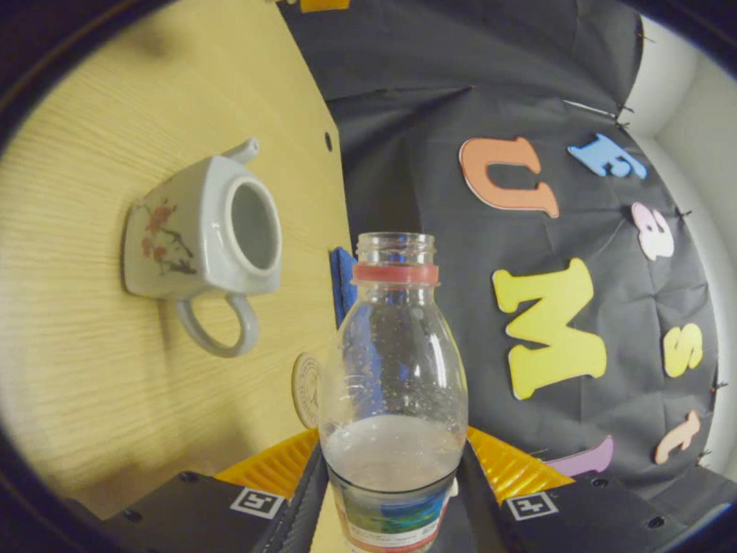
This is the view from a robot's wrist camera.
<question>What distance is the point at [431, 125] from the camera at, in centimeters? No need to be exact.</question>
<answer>88</answer>
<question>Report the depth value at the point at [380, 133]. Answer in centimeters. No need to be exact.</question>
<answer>88</answer>
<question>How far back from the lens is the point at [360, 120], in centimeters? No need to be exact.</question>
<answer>90</answer>
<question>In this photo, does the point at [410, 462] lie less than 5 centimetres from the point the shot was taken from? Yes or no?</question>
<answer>no</answer>
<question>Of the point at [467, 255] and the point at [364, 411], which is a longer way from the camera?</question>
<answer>point at [467, 255]</answer>
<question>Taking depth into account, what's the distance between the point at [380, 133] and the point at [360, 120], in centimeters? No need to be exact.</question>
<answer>11</answer>
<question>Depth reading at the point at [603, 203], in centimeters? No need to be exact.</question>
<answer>76</answer>
